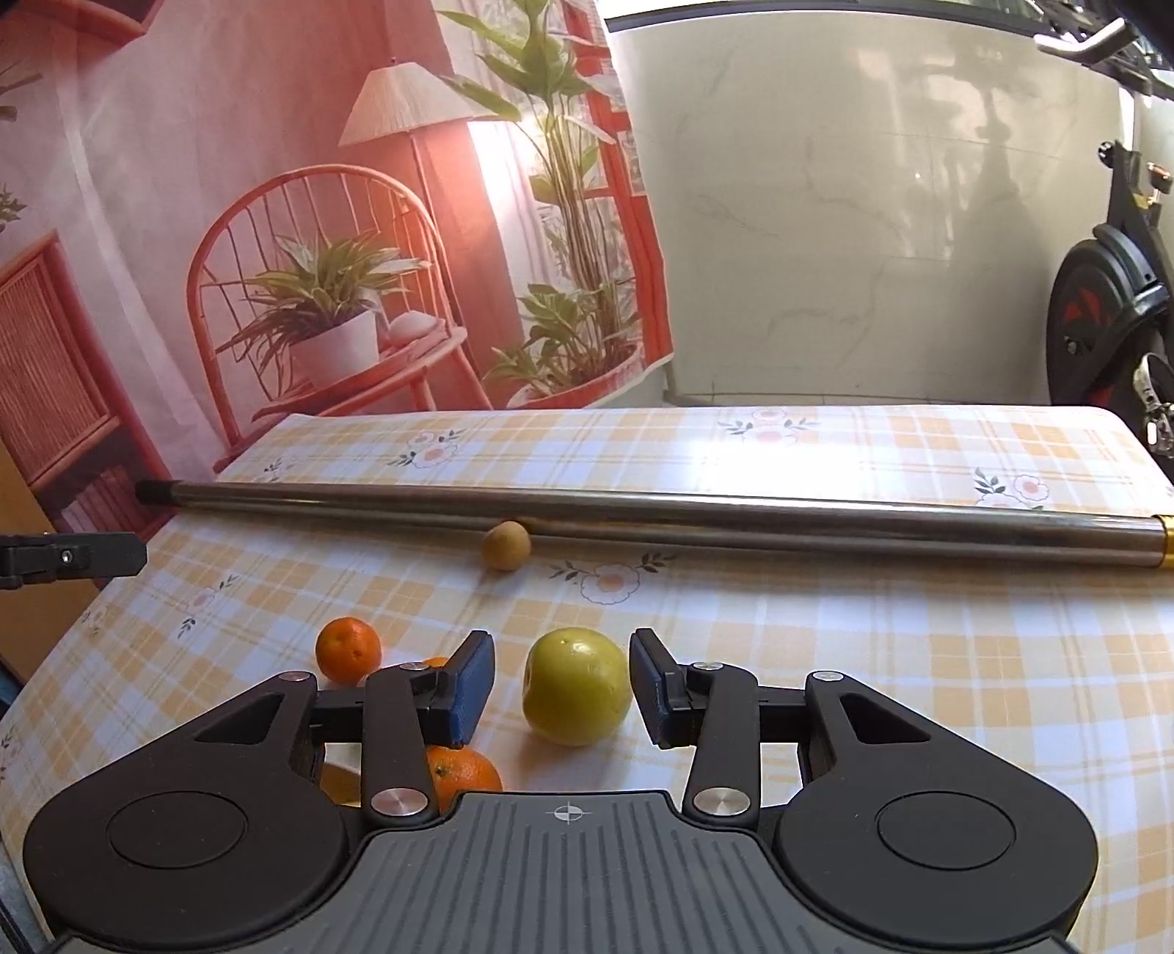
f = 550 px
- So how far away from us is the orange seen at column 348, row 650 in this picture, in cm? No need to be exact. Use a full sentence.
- The orange seen at column 348, row 650 lies at roughly 25 cm from the camera.
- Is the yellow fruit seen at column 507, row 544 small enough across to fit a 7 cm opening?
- yep
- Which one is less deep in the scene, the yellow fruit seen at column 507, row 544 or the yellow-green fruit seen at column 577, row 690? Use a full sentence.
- Of the yellow fruit seen at column 507, row 544 and the yellow-green fruit seen at column 577, row 690, the shallower in depth is the yellow-green fruit.
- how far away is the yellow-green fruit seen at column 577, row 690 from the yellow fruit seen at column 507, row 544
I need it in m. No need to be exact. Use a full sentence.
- The yellow fruit seen at column 507, row 544 and the yellow-green fruit seen at column 577, row 690 sit about 0.12 m from each other.
